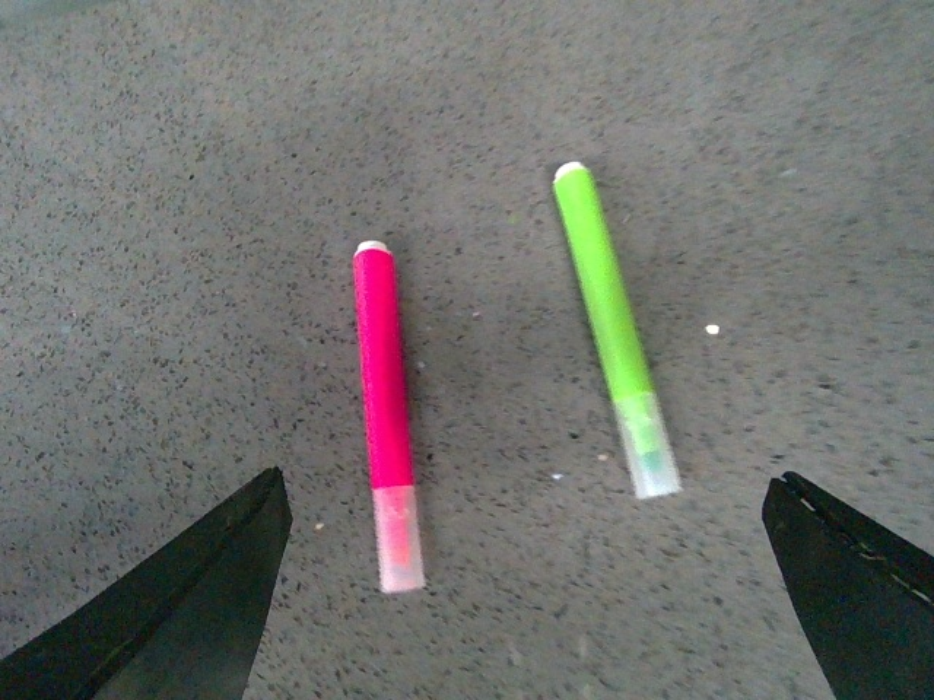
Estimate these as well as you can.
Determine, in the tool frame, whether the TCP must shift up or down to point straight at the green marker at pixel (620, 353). Down
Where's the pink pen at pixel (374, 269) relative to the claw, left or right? Left
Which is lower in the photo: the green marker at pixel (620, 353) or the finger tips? The finger tips
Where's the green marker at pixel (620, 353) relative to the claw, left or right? Right
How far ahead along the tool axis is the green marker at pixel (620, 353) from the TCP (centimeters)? 10 centimeters
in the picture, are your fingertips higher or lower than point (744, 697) Higher
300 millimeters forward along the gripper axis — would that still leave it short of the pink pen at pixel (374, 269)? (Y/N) N
